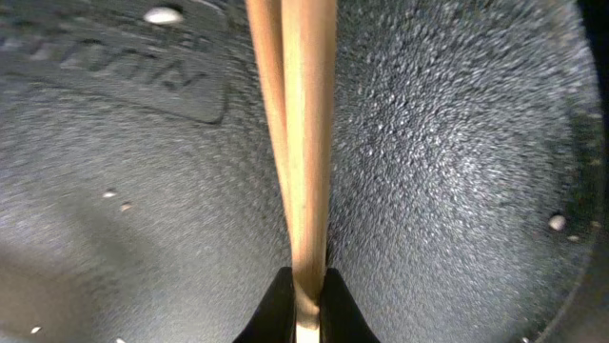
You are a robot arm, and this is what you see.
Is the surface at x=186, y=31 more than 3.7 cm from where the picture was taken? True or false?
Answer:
True
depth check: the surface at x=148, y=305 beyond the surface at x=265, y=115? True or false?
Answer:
True
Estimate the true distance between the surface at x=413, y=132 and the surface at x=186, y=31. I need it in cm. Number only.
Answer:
5.2
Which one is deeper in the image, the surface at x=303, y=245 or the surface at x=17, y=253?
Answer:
surface at x=17, y=253
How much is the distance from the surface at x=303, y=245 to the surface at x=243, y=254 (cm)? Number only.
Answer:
3.4
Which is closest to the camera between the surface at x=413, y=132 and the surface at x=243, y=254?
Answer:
surface at x=413, y=132
